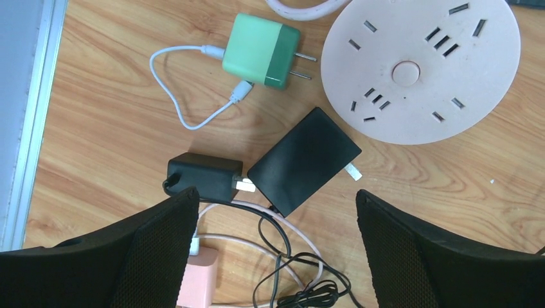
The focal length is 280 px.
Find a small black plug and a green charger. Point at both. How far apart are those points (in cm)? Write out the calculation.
Small black plug: pixel (204, 176), depth: about 19.7 cm
Green charger: pixel (263, 50), depth: about 18.0 cm
Difference in the image plane: about 9.4 cm
Depth difference = 19.7 - 18.0 = 1.7 cm
Total distance = sqrt(difference in the image plane^2 + depth difference^2) = sqrt(9.4^2 + 1.7^2) = 9.6 cm
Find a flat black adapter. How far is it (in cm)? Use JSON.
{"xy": [305, 161], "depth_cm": 19.4}
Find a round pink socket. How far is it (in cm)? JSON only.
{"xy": [421, 67], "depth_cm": 15.2}
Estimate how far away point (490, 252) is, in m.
0.07
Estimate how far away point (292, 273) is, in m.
0.24
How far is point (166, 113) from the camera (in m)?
0.23
